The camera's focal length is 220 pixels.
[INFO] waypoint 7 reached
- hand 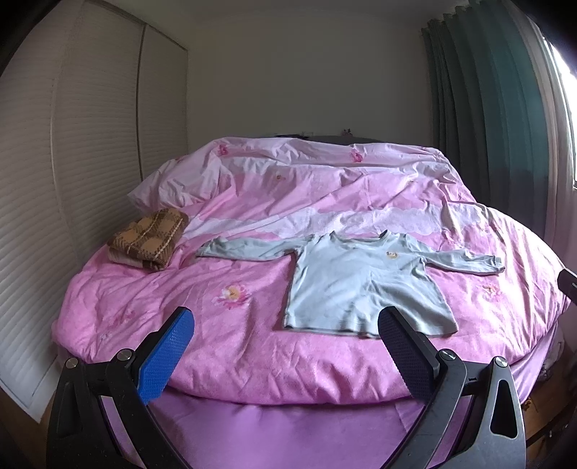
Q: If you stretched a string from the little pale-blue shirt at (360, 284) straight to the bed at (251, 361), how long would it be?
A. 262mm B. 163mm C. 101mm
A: A
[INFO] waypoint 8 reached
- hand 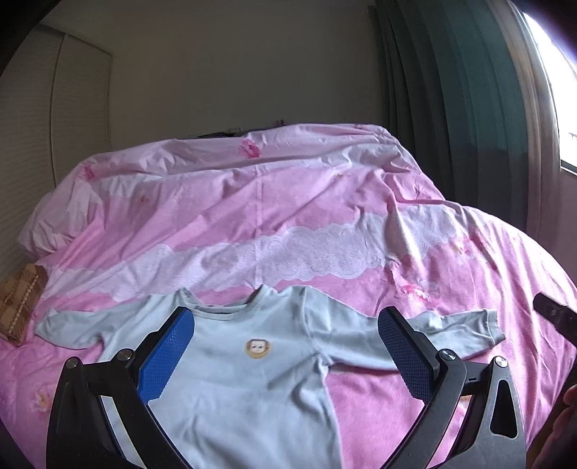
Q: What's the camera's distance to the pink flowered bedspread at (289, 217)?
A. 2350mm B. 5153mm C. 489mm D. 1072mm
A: C
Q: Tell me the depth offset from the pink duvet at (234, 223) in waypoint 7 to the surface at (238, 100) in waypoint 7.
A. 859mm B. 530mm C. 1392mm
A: C
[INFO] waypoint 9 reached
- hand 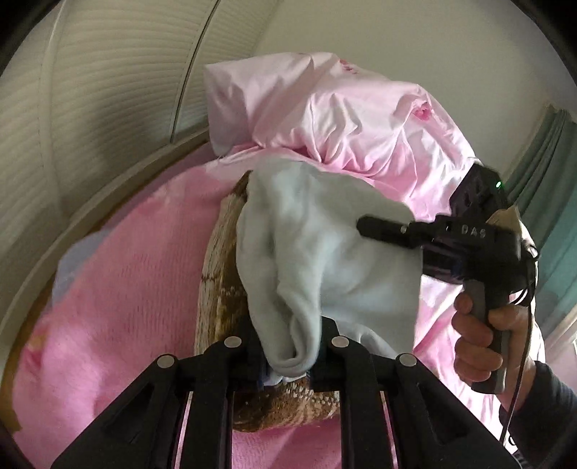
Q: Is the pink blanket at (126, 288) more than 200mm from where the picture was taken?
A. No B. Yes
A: A
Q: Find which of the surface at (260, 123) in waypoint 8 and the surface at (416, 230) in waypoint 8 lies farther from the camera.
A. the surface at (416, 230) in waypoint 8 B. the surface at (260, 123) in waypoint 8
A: B
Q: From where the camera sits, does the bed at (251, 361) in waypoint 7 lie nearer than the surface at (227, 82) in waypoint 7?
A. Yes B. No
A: A
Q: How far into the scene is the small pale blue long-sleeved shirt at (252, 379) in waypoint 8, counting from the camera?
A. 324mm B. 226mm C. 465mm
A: B
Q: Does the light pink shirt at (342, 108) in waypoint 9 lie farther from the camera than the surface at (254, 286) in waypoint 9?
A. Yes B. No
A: A
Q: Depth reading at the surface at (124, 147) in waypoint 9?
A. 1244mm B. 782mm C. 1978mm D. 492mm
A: B
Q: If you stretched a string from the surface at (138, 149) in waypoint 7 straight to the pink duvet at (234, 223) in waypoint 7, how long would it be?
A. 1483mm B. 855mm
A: A
